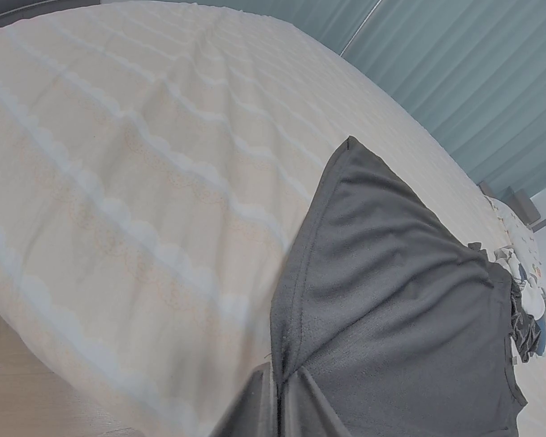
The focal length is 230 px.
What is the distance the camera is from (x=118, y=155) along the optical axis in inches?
6.69

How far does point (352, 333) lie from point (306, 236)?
0.090m

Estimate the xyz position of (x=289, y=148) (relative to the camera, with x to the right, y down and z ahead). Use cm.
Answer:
(2.1, -8.8, 29.0)

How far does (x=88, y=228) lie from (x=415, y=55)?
1.738 meters

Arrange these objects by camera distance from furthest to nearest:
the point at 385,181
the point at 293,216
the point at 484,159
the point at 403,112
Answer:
the point at 484,159, the point at 403,112, the point at 385,181, the point at 293,216

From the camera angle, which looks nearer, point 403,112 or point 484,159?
point 403,112

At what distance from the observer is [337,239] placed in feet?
0.712

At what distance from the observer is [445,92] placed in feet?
3.871

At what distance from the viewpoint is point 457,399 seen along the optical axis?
16.9 centimetres

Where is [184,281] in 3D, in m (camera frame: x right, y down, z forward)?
(-0.058, 0.040, 0.142)

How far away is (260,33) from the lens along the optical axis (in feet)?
2.064

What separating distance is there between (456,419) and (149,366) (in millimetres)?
310

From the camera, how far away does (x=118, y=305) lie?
116 mm

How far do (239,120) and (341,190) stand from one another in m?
0.149

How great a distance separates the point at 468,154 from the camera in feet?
4.328

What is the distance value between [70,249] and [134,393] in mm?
96

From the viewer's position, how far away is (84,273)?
0.116 meters

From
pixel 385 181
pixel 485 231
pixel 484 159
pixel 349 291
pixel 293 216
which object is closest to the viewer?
pixel 349 291

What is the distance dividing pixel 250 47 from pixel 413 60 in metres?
1.274

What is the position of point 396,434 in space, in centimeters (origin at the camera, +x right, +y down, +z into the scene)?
(10.6, 17.9, 13.1)

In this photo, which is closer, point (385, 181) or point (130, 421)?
point (130, 421)

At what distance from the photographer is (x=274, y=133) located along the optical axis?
29.0 centimetres

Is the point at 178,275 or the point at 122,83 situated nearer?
the point at 178,275
